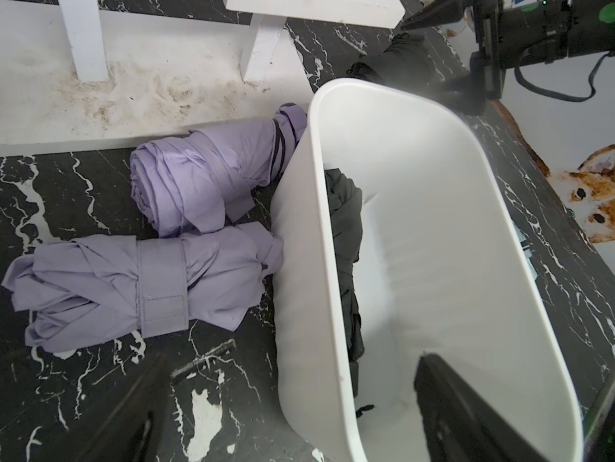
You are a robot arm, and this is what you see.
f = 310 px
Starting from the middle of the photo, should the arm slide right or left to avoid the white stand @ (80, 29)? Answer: right
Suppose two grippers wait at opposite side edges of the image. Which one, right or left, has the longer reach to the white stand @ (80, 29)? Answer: right
